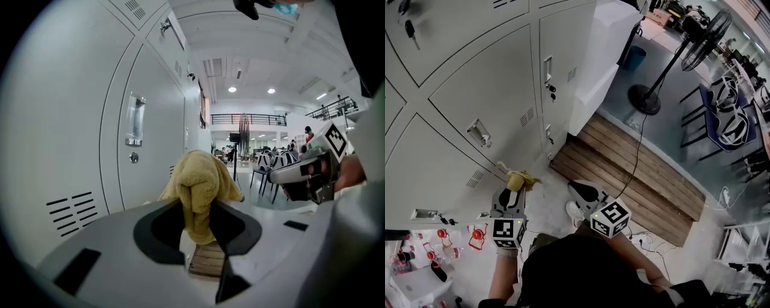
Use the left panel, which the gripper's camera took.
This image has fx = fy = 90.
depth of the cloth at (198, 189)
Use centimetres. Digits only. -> 8.0
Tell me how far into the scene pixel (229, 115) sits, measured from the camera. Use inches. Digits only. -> 189.7
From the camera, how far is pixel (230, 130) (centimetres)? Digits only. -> 483.8
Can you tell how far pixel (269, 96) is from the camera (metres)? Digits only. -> 3.725
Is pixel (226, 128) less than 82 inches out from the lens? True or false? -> False.
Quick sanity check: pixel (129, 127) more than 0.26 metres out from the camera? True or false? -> False.
